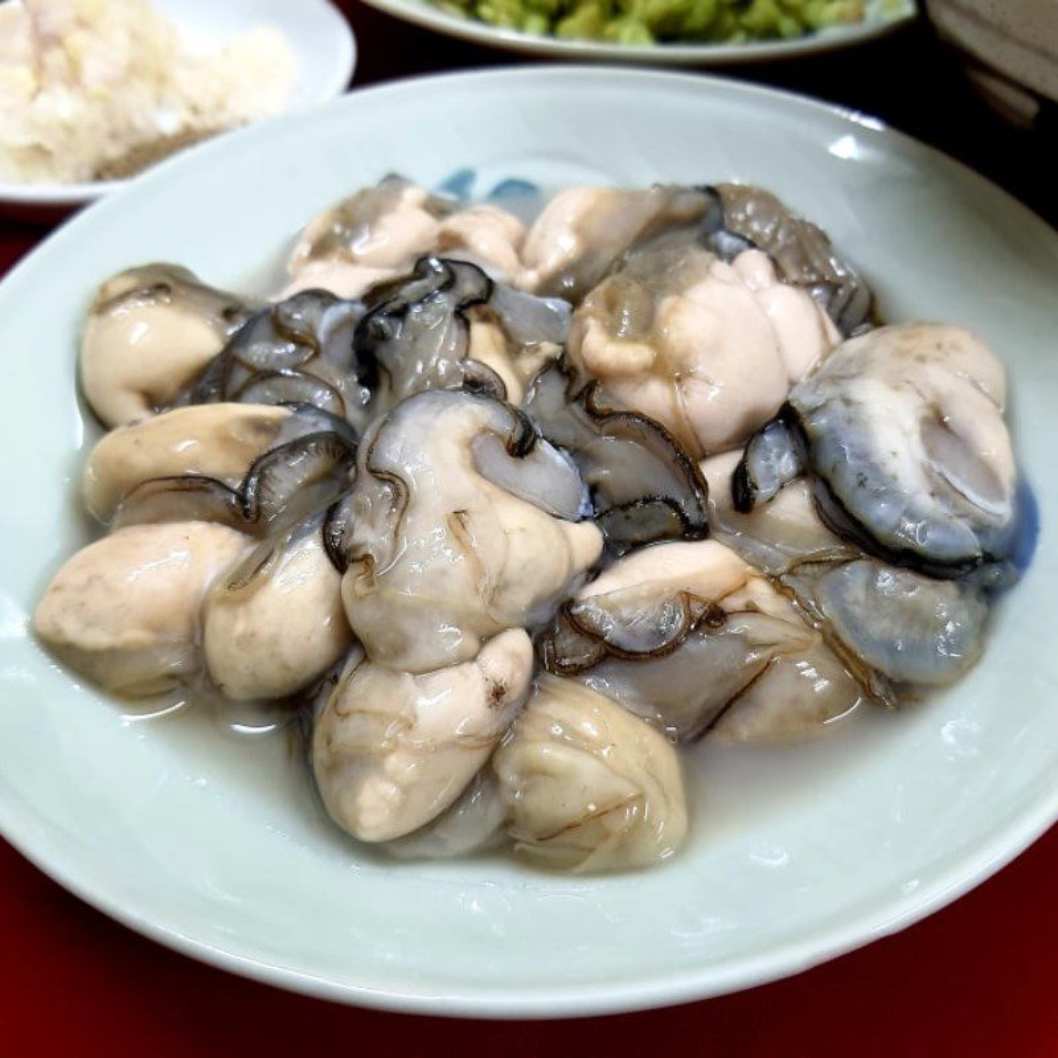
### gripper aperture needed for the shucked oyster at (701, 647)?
38 millimeters

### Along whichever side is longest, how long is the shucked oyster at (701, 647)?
60 millimeters

